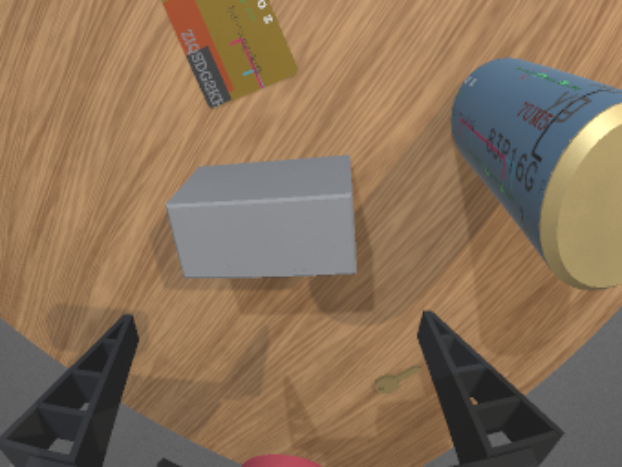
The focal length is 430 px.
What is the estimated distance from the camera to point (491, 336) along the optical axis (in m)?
0.289

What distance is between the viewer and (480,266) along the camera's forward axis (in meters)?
0.261

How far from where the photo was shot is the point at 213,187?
0.205 m

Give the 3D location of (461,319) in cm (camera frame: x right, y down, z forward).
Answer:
(10.5, 6.2, 28.2)

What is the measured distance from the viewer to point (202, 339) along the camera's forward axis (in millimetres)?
306

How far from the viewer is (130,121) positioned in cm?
22.9

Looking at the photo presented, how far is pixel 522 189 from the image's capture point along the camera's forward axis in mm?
128

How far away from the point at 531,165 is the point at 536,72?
0.059 metres

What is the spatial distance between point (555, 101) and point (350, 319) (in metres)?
0.200

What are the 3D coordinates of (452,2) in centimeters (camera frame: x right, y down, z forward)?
(7.6, -11.5, 18.8)

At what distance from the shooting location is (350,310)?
282mm

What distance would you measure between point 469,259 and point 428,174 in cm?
6.5

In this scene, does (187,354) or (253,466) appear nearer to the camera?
(187,354)

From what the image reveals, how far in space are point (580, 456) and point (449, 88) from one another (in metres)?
2.677

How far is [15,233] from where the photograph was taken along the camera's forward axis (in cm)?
27.8
